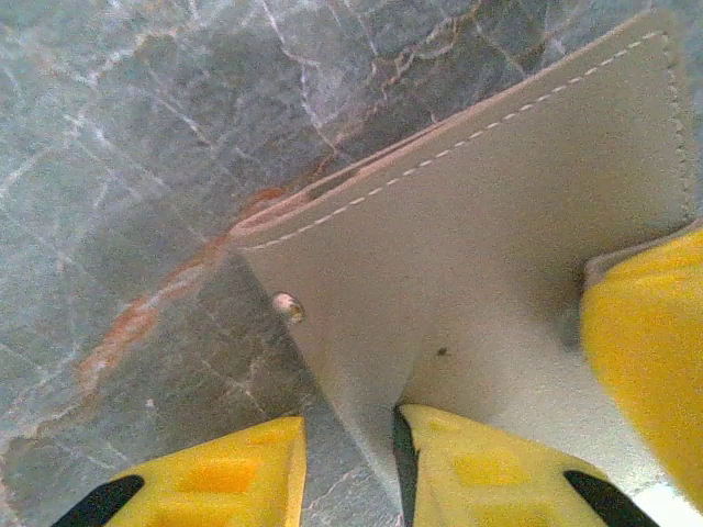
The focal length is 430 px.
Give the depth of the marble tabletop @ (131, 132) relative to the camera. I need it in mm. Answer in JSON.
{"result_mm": 70}

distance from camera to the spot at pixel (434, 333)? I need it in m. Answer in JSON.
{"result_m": 0.083}

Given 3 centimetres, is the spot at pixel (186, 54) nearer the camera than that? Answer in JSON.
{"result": false}

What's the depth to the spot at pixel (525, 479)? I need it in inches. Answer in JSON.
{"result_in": 2.5}

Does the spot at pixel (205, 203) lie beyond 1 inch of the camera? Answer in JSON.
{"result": true}

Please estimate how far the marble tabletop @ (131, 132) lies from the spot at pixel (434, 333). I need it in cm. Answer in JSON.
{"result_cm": 6.4}

